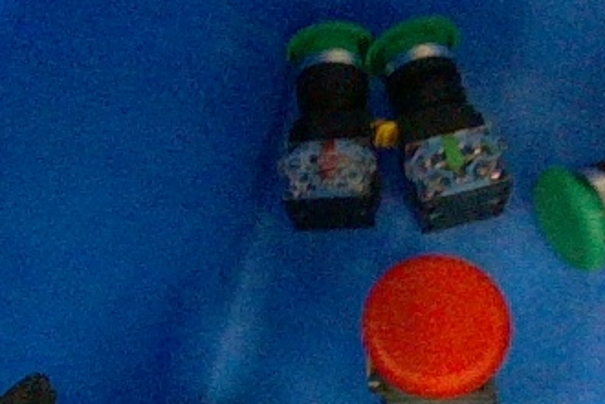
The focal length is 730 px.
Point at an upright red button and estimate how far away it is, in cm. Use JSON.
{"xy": [433, 327], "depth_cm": 19.8}
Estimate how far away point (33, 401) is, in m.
0.092
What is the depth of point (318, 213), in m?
0.280
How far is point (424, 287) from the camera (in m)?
0.204
